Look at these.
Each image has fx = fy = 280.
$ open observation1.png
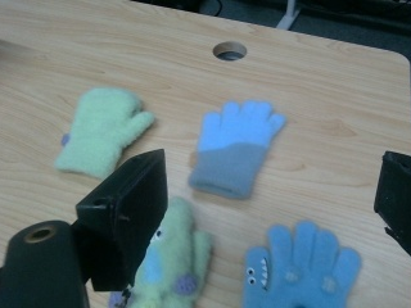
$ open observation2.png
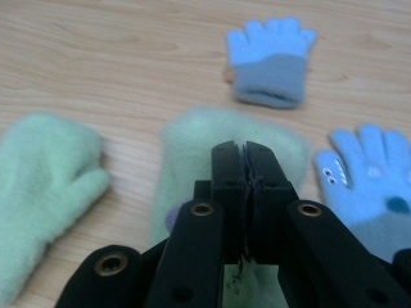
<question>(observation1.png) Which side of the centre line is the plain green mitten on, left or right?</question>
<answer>Left.</answer>
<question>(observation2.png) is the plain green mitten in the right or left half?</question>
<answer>Left.</answer>
